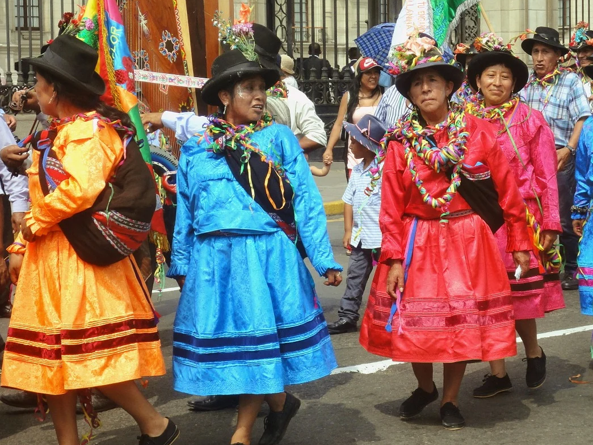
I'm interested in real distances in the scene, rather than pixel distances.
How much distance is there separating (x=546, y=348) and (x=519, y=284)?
1.22 metres

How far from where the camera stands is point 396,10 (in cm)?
1847

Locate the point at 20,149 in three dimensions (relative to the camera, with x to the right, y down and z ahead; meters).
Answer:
(-1.28, -0.34, 5.16)

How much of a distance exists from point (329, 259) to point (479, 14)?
16481 millimetres

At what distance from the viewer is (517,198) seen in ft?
17.8

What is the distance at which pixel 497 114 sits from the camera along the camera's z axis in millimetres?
6273

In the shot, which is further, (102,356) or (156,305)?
(156,305)

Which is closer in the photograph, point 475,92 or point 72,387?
point 72,387

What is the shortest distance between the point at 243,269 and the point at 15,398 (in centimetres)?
179

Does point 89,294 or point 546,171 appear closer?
point 89,294

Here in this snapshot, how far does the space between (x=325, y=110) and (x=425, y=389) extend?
13138 mm

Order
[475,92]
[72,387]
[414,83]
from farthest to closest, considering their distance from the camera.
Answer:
1. [475,92]
2. [414,83]
3. [72,387]

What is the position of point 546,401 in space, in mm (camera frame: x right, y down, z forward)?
(1316, 942, 5889)

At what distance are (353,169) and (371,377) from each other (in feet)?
6.81

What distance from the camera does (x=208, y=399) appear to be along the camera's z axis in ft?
19.2

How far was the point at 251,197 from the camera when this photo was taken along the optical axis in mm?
4959

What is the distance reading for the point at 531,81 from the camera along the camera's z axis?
29.5ft

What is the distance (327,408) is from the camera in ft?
19.1

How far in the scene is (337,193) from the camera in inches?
591

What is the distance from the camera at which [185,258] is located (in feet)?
16.5

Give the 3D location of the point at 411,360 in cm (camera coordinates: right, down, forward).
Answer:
(53, 64, 519)

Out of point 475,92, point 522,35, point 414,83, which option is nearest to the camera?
point 414,83

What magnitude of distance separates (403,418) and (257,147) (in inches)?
63.3
